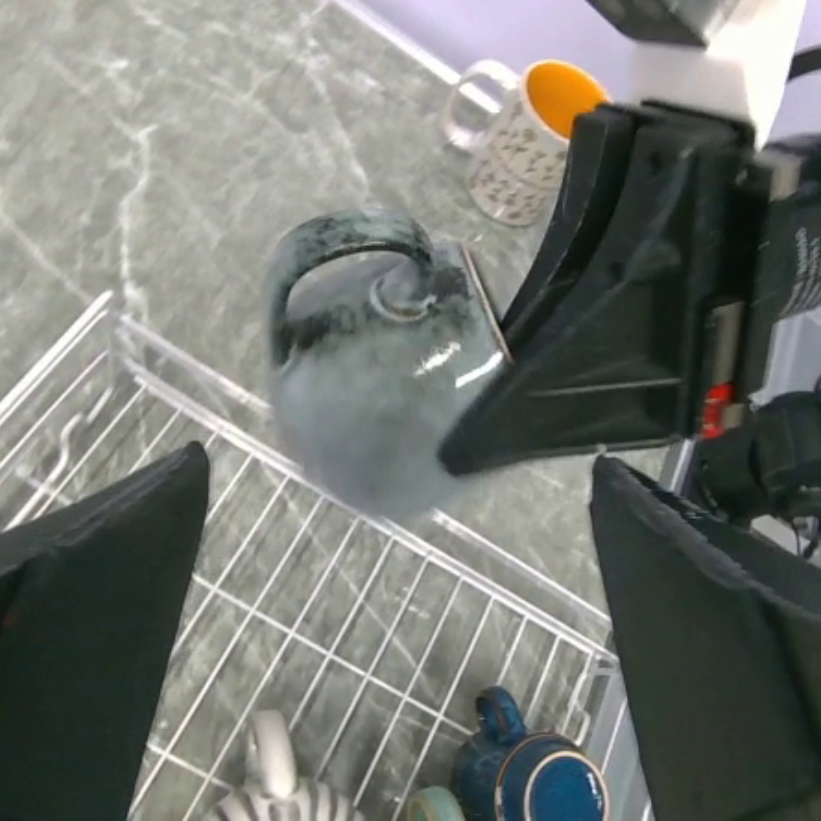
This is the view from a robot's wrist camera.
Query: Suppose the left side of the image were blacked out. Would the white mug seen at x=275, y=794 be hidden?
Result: Yes
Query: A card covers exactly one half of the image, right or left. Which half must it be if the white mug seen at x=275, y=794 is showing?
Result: Right
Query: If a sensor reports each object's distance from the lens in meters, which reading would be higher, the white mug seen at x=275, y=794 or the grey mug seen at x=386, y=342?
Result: The white mug
